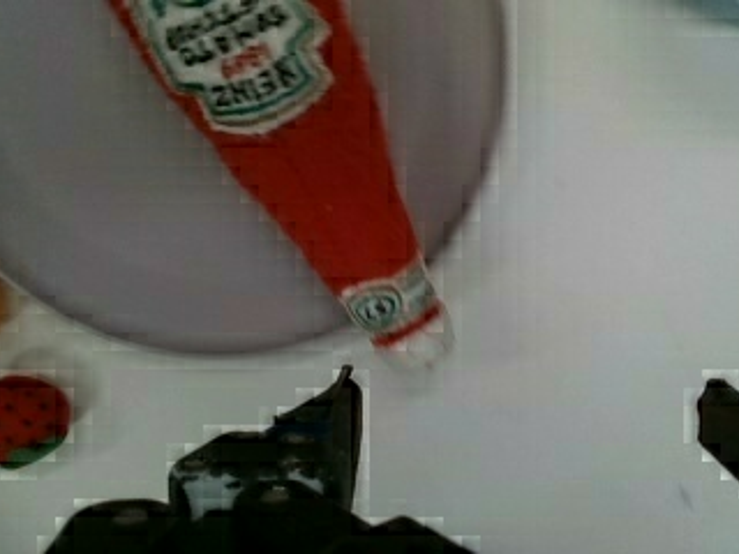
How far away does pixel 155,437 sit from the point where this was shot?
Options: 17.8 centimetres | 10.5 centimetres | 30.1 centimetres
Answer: 30.1 centimetres
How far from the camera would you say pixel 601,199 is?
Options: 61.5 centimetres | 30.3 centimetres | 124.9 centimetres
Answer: 30.3 centimetres
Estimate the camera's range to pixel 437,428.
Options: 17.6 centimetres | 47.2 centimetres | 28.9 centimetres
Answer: 28.9 centimetres
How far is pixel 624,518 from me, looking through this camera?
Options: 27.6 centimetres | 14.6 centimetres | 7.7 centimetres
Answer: 27.6 centimetres
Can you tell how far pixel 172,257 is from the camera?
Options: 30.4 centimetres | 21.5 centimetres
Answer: 30.4 centimetres
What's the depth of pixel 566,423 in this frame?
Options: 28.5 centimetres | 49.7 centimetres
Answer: 28.5 centimetres
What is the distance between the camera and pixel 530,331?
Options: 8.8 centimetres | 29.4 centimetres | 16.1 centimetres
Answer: 29.4 centimetres
